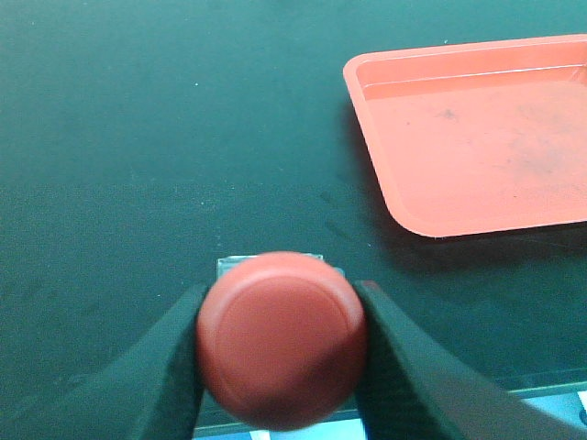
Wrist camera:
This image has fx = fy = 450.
depth to the spot at [106, 134]: 0.503 m
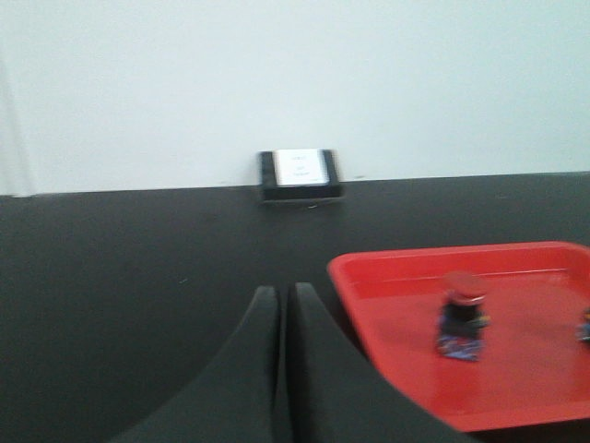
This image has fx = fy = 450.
depth to the spot at [395, 239]: 0.671 m
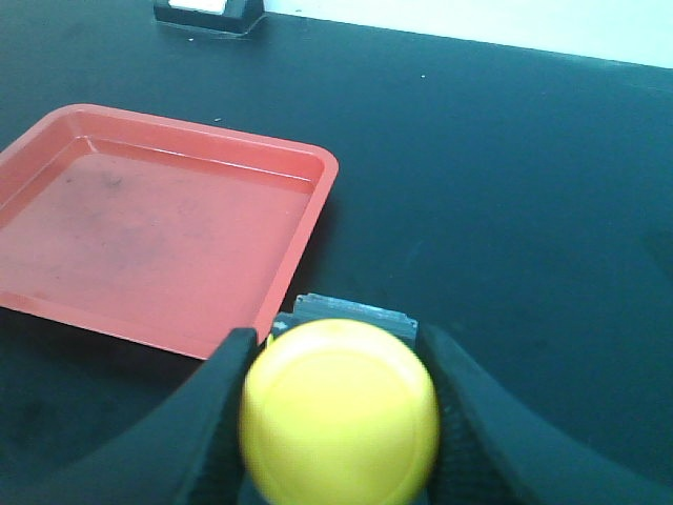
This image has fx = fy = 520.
depth to the spot at [257, 35]: 0.787 m
